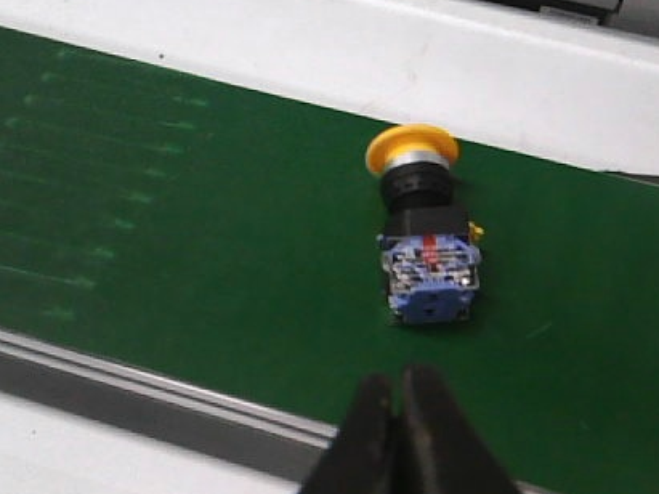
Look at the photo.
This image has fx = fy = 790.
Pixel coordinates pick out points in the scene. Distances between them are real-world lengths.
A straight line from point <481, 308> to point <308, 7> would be 28.2cm long.
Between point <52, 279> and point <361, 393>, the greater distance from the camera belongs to point <52, 279>.
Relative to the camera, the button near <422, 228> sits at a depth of 29.3cm.
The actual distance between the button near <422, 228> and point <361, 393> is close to 19.2cm.
